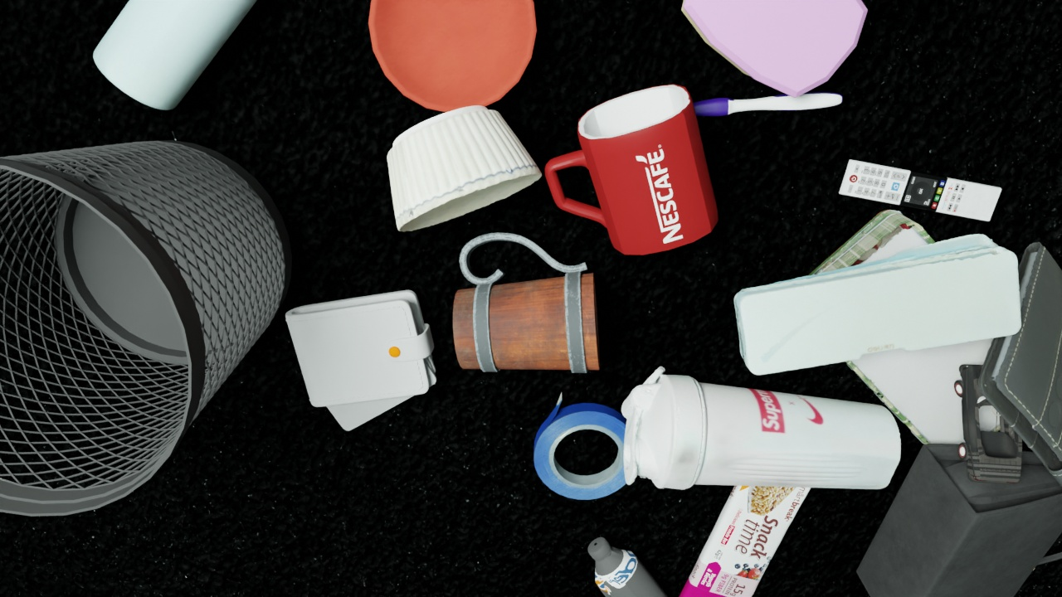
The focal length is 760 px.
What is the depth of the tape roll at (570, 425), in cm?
69.0
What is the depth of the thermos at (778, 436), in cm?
64.5
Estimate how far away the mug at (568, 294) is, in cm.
62.1
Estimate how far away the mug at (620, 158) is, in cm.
57.1
